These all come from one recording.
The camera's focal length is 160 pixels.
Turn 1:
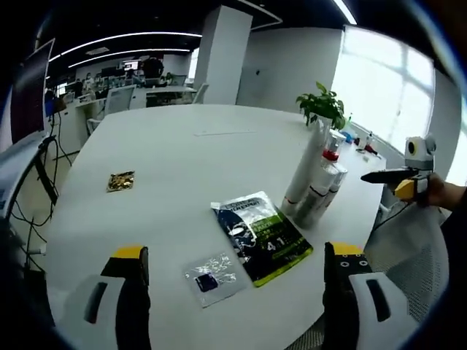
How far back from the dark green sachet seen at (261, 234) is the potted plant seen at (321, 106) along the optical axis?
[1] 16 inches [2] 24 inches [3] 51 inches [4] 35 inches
2
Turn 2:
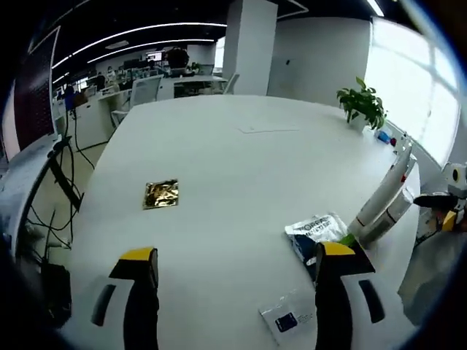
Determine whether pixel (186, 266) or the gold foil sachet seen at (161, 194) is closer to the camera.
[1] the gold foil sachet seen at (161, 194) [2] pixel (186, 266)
2
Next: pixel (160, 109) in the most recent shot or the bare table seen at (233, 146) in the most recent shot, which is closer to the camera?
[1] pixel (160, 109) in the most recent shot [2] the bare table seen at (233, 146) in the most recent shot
2
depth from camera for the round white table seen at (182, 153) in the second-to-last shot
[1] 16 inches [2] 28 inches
1
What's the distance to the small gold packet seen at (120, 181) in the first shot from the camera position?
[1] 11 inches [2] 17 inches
1
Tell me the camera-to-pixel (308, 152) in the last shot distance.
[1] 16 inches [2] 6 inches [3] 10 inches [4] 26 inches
1
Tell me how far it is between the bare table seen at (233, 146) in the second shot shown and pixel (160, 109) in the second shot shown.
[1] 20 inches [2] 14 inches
1
